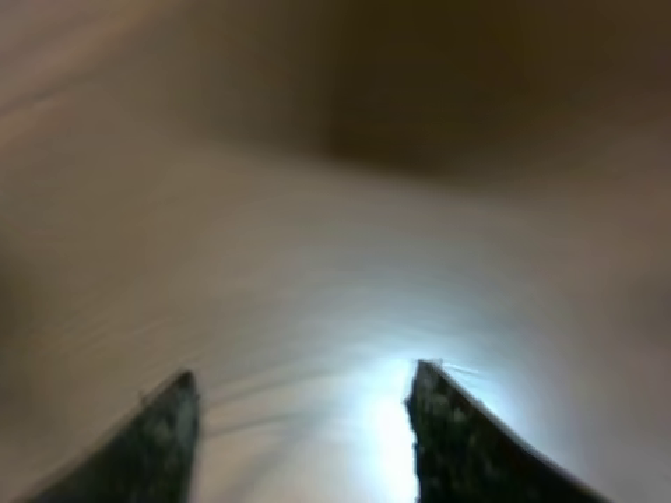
> checking depth order, the point at [245, 405] or the point at [432, 59] nearer the camera?
(1) the point at [245, 405]
(2) the point at [432, 59]
2
> Tell me if the point at [160, 200] is beyond 300 mm from the camera.
(1) Yes
(2) No
2
> How far is the point at [330, 164] from me, looking through this camera?
(1) 345 mm
(2) 95 mm
(3) 181 mm
(4) 657 mm
3
> Which object lies further away from the lens, the point at [148, 292] or the point at [442, 104]?
(1) the point at [442, 104]
(2) the point at [148, 292]
2
